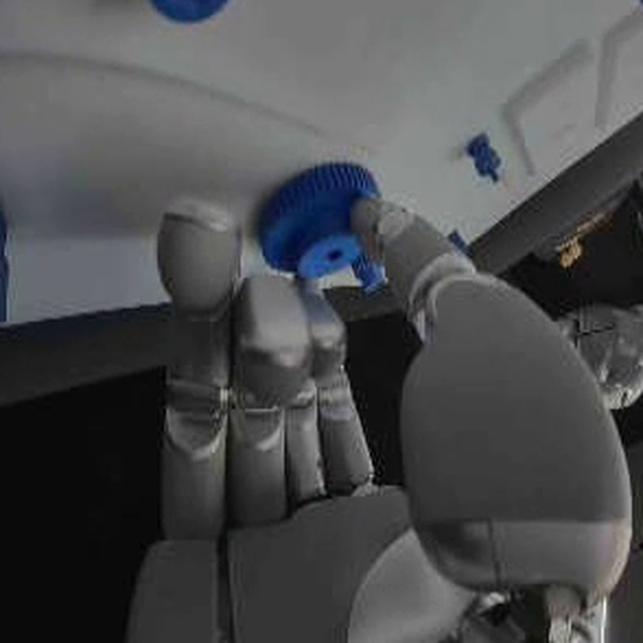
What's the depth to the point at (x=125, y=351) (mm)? 194 millimeters from the camera.
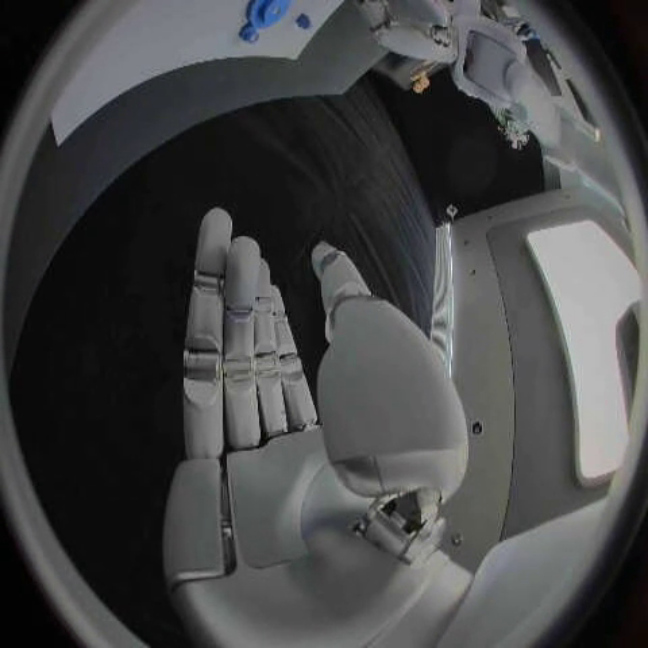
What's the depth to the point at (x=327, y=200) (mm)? 869 millimeters from the camera.
